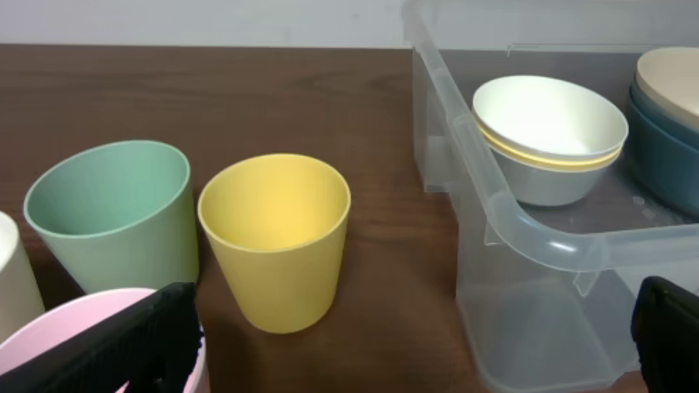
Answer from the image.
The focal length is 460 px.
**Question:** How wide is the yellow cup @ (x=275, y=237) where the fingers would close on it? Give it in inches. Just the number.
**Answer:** 2.7

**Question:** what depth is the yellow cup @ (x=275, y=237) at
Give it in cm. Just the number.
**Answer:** 28.3

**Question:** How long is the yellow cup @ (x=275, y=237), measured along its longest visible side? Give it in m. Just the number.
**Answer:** 0.101

